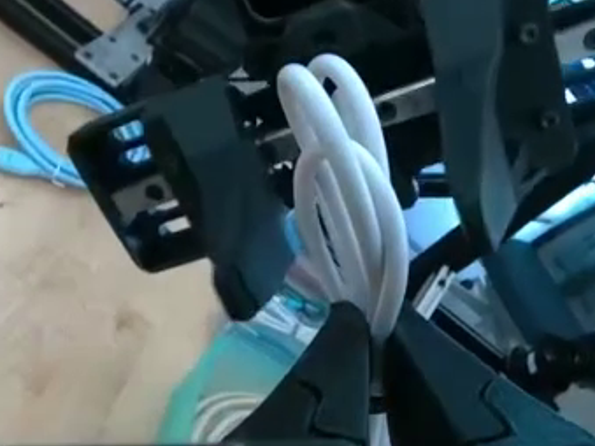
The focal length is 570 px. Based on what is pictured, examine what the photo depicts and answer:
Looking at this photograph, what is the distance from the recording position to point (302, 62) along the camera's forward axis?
179 millimetres

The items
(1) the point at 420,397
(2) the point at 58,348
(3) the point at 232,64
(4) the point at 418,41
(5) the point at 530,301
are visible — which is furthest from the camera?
(5) the point at 530,301

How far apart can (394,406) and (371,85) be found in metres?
0.11

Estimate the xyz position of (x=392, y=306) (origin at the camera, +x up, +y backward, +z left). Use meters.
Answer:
(-0.014, -0.098, -0.016)

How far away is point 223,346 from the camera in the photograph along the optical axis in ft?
1.40

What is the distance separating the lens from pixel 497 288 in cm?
222.8

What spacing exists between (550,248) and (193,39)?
8.075 ft

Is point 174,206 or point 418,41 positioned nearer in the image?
point 418,41

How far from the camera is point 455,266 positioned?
0.64 metres

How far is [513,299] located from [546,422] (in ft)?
7.31

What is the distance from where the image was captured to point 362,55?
0.17 metres

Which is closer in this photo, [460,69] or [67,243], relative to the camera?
[460,69]

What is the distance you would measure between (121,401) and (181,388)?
0.04m

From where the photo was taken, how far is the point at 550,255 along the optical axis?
2.60 meters

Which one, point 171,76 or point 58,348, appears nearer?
point 58,348

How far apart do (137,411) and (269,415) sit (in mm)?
391

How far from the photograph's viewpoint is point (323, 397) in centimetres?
6.9

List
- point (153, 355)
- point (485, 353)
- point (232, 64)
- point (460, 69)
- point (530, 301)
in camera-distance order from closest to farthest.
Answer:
point (460, 69) → point (153, 355) → point (232, 64) → point (485, 353) → point (530, 301)

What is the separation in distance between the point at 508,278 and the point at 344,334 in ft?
7.43

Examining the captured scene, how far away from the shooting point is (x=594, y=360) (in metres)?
0.67

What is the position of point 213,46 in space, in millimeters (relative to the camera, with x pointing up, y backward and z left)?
(175, -567, 83)

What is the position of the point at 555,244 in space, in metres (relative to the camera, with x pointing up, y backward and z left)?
(-0.106, -2.702, -1.249)

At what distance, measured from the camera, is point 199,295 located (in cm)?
52.6
